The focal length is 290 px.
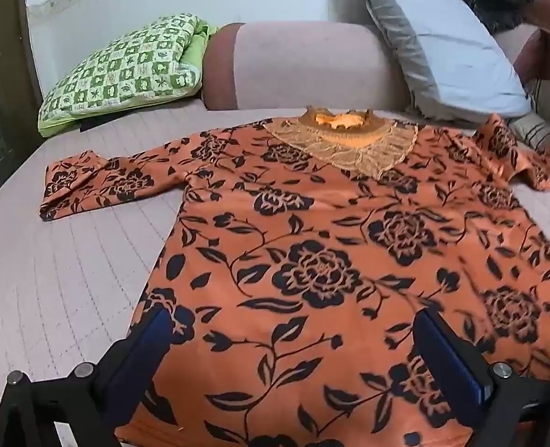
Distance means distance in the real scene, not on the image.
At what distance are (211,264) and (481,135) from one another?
519mm

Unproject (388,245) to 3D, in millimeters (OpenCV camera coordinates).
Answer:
(109, 21, 258)

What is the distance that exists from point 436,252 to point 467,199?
13.2 centimetres

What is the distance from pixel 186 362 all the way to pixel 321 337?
10.0cm

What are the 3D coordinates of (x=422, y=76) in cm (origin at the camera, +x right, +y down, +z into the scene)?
(31.8, -32.5, 50.6)

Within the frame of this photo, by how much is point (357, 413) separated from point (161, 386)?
133 millimetres

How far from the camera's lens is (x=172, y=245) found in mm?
266

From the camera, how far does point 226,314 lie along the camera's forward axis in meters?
0.211

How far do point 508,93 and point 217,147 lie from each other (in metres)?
0.708

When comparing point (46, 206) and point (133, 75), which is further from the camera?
point (133, 75)

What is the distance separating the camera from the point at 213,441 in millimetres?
137

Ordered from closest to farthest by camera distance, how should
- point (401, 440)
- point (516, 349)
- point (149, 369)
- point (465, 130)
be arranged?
point (149, 369) < point (401, 440) < point (516, 349) < point (465, 130)

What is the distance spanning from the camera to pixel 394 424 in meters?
0.138

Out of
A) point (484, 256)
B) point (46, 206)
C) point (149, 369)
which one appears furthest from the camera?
point (46, 206)

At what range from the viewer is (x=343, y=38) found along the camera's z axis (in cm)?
59.6

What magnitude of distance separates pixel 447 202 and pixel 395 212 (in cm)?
8.6

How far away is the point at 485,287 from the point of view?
21.2 centimetres

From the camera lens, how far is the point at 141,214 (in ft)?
1.069

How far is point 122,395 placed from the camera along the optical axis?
64 millimetres

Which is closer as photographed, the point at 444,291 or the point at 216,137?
the point at 444,291

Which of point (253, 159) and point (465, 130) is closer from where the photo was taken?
point (253, 159)

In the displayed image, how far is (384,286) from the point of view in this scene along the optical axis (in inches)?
8.79

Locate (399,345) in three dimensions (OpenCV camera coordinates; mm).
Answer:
(90, 90, 182)
